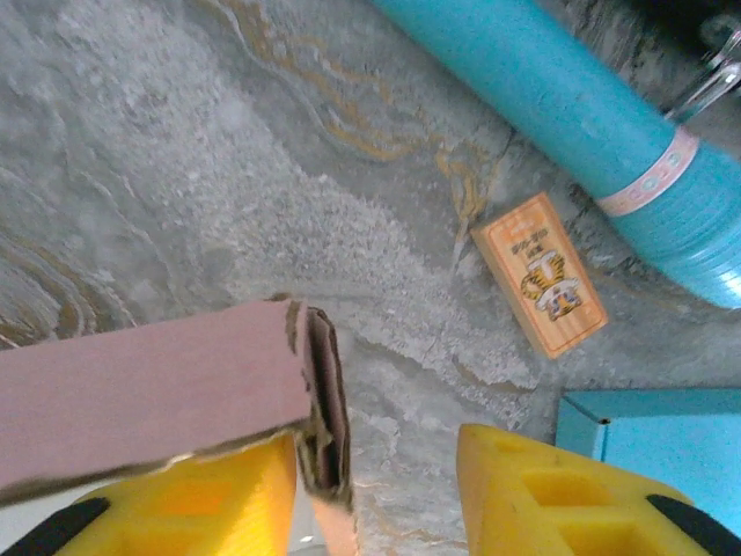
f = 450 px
If only the left half of the picture were kept, would the blue tube be cropped out?
Answer:
yes
Does the small orange carton located at <528, 251> appear somewhere other than right of the photo's centre?
Answer:
no
